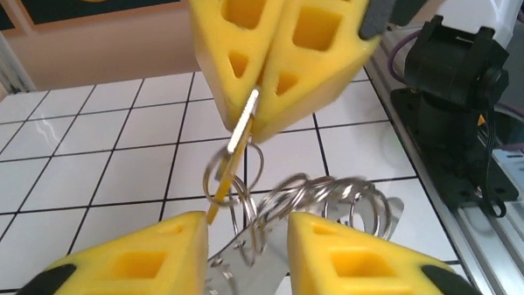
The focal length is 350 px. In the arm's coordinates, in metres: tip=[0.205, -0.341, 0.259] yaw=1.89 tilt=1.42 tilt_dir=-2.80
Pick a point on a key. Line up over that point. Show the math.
Key: pixel (237, 137)
Spot straight below the gripper: below the image
Gap right in the image ~ 0.002 m
Gap up in the image ~ 0.007 m
Image right, in the arm's axes = (cos(yaw), sin(yaw)) = (cos(1.89), sin(1.89)) = (-0.314, 0.949)
Image up, in the arm's axes = (-sin(yaw), cos(yaw)) = (-0.949, -0.314)
Move = gap right * image right + gap up * image up = 0.002 * (-0.314, 0.949) + 0.007 * (-0.949, -0.314) = (-0.007, 0.000) m
Goal = tip + move = (0.205, -0.341) + (-0.007, 0.000) = (0.198, -0.341) m
Distance to move = sqrt((-0.007)**2 + 0.000**2) = 0.007 m
Lined up to begin with (within 0.02 m)? 0.007 < 0.02, so yes
